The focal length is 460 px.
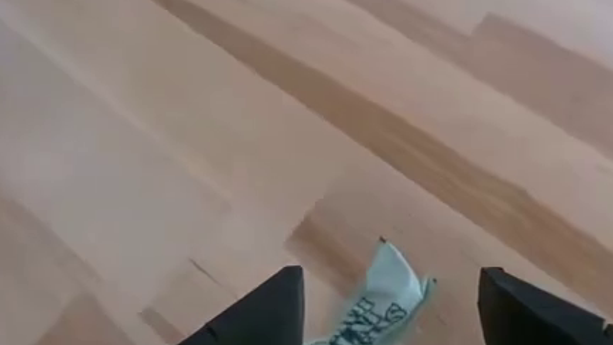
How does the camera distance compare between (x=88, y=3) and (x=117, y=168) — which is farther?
(x=88, y=3)

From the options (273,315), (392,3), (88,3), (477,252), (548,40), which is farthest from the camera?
(88,3)

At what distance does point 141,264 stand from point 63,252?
0.101 ft

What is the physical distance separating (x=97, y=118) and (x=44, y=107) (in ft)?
0.083

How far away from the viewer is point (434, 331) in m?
0.130

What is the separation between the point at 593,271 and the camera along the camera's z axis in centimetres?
12.6

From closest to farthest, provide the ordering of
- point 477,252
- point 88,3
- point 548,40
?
point 477,252, point 548,40, point 88,3

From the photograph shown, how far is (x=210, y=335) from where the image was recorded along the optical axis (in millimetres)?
71

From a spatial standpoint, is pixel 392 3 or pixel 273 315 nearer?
pixel 273 315

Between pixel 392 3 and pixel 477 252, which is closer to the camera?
pixel 477 252

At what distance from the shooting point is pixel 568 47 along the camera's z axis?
154 mm

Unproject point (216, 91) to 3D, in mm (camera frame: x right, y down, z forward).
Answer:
(-33, -30, 180)

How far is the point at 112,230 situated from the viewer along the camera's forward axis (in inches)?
6.57

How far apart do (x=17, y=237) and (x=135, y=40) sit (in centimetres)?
8.8

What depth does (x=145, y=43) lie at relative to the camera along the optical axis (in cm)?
19.6

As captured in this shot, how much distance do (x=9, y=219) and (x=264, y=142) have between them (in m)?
0.099

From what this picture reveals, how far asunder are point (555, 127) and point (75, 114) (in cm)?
17.7

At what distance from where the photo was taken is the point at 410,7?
17.5cm

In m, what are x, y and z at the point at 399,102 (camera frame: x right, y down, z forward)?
(0.033, -0.024, 0.161)

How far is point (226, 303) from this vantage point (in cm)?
14.8

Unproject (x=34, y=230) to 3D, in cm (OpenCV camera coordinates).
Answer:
(-9.7, 2.1, 17.4)

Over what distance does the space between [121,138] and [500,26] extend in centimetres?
14.6

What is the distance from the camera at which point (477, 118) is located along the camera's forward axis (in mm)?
152
